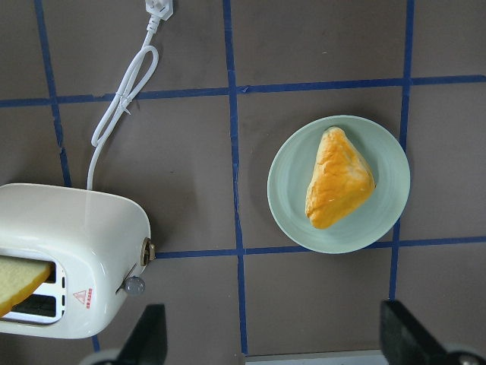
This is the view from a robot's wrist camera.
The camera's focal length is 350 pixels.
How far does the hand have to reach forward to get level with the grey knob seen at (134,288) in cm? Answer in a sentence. The forward distance from the fingertips along the gripper's axis to the grey knob seen at (134,288) is 23.0 cm.
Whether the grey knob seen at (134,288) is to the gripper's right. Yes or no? No
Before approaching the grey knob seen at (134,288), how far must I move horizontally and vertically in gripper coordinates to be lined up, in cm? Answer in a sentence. In gripper coordinates, pointing the fingers straight at the grey knob seen at (134,288) calls for a shift of 13.8 cm left and 8.2 cm down.
